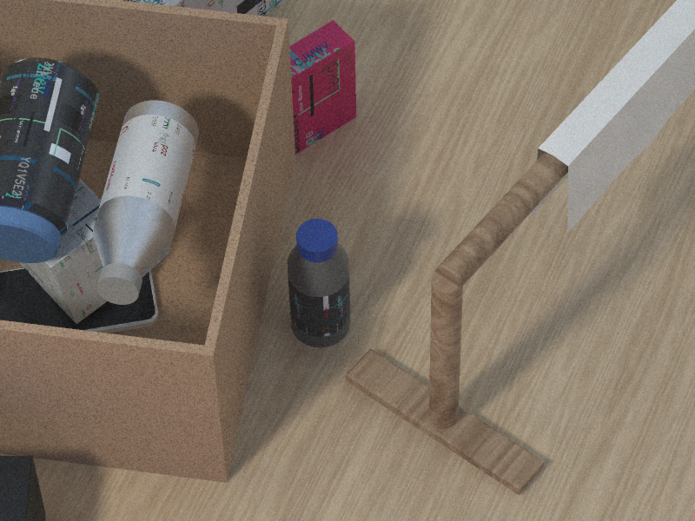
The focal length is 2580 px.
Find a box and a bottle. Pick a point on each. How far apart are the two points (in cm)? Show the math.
Box: at (322, 83), depth ≈ 200.7 cm
Bottle: at (142, 195), depth ≈ 184.7 cm
Difference in the image plane ≈ 15.6 cm
Depth difference = 200.7 - 184.7 = 16.0 cm
Total distance = √(difference in the image plane² + depth difference²) = √(15.6² + 16.0²) = 22.3 cm
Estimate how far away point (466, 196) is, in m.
2.026
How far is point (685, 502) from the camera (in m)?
1.865
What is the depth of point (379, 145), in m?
2.057
